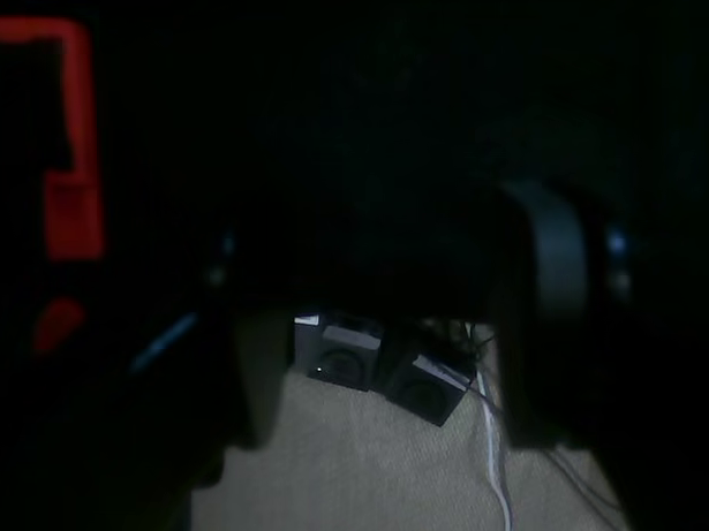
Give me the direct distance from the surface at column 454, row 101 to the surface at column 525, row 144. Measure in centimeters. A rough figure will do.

roughly 2 centimeters

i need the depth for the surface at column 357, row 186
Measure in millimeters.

roughly 151 millimeters

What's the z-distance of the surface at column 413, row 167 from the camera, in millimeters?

roughly 149 millimeters

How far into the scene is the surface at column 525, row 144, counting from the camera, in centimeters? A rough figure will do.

roughly 15 centimeters

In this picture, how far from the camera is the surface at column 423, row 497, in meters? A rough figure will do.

roughly 0.84 meters

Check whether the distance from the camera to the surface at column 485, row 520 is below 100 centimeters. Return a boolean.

true

